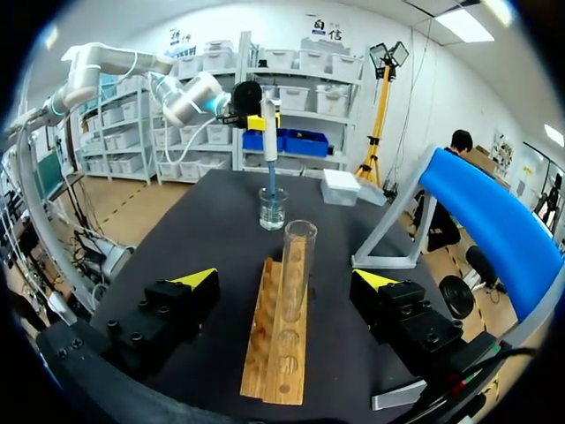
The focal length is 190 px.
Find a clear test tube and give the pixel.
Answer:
[296, 266]

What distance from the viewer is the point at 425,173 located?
0.229 m

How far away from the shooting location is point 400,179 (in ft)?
7.733

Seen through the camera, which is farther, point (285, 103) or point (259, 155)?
point (259, 155)

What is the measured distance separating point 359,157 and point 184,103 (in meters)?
2.250

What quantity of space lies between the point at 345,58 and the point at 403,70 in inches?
41.83

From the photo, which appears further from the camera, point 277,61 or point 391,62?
point 277,61

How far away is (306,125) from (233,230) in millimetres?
2086

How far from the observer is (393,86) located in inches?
67.35

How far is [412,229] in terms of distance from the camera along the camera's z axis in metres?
1.603

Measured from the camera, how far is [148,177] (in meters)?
2.053

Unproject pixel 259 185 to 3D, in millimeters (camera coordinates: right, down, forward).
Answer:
(-89, -72, 628)

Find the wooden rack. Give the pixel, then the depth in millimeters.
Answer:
(275, 339), 152 millimeters

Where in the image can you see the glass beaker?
[272, 209]

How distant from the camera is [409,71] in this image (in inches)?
61.00

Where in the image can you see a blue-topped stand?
[485,220]

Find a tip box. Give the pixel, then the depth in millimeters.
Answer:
[340,187], 530 millimeters

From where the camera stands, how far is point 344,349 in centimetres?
20.4

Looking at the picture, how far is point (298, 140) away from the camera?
167.6 centimetres

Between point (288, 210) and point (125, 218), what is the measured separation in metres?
1.979

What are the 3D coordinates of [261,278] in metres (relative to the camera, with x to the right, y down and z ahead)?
(-0.042, 0.124, 0.301)

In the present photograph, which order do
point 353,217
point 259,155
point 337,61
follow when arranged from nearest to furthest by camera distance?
point 353,217
point 337,61
point 259,155
